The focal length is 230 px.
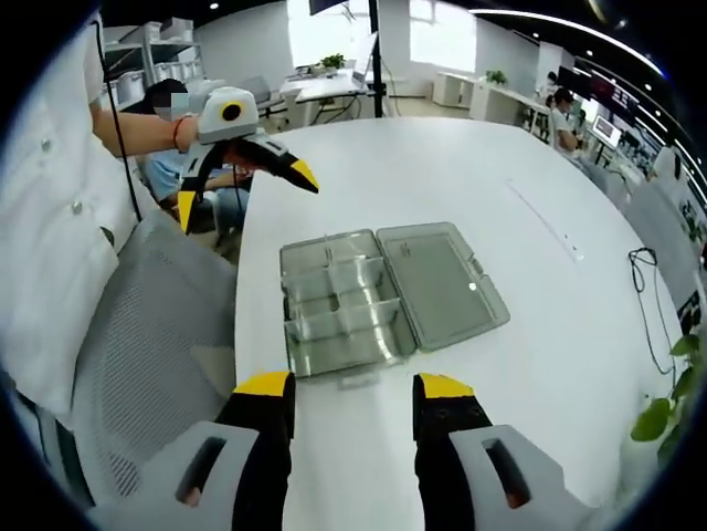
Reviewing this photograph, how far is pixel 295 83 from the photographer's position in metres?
1.972

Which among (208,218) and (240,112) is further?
(208,218)

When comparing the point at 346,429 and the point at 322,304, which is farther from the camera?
the point at 322,304

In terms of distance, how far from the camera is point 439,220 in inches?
14.20

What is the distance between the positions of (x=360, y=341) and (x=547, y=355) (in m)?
0.245

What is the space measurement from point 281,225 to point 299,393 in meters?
0.267

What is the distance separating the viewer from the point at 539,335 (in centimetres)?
22.6

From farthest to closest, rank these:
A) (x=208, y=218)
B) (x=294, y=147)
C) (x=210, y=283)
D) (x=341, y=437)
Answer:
(x=208, y=218) → (x=294, y=147) → (x=210, y=283) → (x=341, y=437)

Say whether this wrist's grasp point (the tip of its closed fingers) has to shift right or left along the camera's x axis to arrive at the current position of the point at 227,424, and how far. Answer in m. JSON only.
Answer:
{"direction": "left", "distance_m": 0.047}

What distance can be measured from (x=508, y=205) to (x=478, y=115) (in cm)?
369.4

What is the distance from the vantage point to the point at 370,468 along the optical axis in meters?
0.163

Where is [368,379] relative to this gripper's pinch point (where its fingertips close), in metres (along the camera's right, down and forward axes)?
(0.010, 0.051, 0.096)

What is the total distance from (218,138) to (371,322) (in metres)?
0.283

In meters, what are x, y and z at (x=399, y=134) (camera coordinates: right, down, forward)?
(0.134, -0.406, 0.606)

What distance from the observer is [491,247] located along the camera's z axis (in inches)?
12.61

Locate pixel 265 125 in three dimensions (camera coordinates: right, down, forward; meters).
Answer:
(-1.435, -2.339, 3.061)

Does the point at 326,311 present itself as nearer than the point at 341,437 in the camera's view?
No

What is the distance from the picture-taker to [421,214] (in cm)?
37.2

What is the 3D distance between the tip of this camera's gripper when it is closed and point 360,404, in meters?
0.108

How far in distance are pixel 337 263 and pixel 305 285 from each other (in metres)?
0.072

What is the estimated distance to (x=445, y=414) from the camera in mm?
69

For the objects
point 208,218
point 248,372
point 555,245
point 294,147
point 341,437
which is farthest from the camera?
point 208,218

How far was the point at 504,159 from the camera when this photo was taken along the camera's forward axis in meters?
0.519

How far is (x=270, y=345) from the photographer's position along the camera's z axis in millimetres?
249

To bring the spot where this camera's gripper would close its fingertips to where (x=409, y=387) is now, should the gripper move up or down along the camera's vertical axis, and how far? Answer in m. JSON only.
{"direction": "down", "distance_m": 0.058}

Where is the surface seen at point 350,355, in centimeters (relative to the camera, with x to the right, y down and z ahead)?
(-0.4, 9.1, 23.7)

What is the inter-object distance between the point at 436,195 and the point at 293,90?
6.671ft
